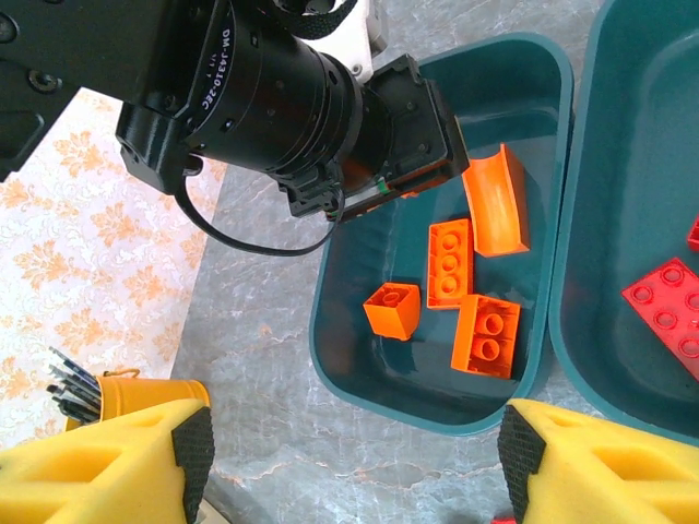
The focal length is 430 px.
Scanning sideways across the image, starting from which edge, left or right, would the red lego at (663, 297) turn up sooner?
right
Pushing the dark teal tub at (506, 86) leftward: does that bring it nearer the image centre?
yes
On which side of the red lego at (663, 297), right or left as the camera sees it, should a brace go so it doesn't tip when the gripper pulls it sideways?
left
